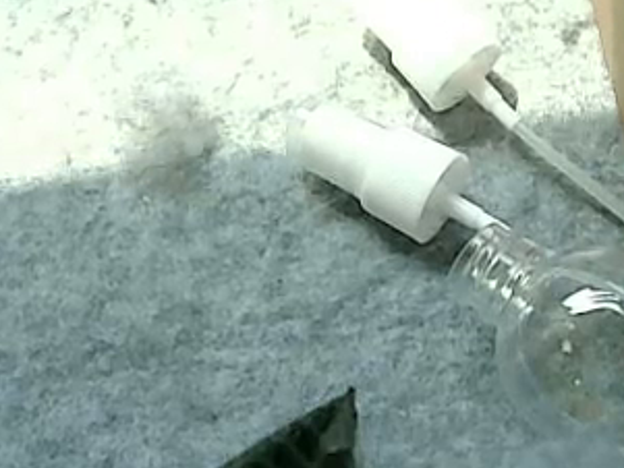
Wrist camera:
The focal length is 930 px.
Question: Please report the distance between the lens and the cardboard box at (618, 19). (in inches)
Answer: Maybe 8.4in.

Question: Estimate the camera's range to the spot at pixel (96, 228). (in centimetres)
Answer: Depth: 24.5cm.

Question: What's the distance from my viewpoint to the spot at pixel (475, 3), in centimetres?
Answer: About 25.2cm from the camera.

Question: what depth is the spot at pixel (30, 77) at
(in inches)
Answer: About 10.6in from the camera.

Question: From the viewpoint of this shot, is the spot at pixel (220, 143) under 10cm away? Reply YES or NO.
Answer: NO.

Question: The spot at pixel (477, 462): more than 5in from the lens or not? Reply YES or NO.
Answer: YES.

